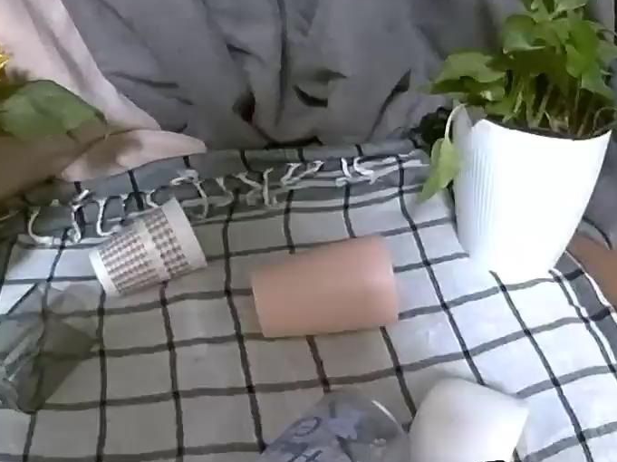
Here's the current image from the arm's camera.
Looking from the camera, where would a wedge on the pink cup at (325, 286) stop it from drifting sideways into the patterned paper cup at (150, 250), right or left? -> Left.
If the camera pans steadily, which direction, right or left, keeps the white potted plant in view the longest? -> Right.
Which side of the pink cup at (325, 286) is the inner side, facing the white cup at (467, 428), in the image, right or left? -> Right.
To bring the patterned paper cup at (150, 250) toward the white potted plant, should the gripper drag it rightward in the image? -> Yes.
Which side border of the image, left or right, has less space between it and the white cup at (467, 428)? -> Right.
